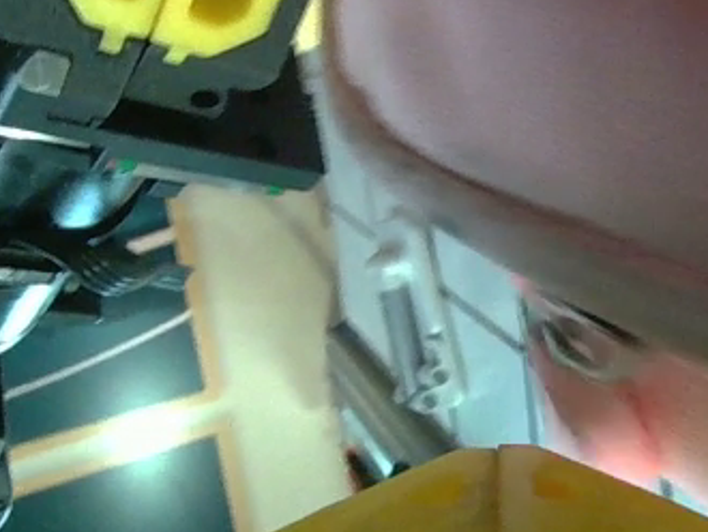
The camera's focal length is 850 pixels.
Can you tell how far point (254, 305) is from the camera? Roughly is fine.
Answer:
757 millimeters
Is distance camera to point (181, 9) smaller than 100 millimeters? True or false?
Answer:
false
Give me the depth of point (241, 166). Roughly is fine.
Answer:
185 millimeters
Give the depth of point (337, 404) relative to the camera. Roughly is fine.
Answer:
797 millimeters
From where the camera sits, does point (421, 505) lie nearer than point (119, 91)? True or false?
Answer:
true
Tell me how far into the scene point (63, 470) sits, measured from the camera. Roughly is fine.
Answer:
742 millimeters
